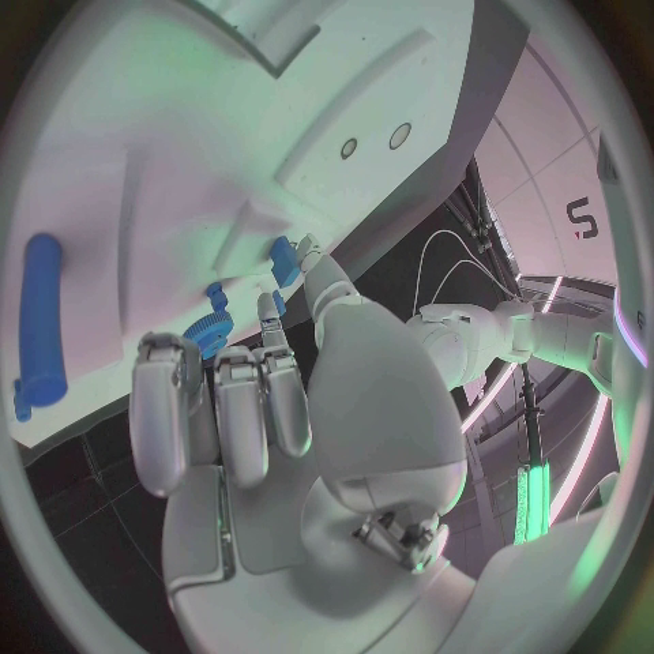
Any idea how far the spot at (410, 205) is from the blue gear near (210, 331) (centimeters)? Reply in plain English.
That's roughly 37.0 cm.
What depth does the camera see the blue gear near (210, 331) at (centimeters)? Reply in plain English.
Maybe 16.1 cm.
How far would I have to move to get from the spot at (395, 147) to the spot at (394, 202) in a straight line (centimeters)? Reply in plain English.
It's about 14.3 cm.
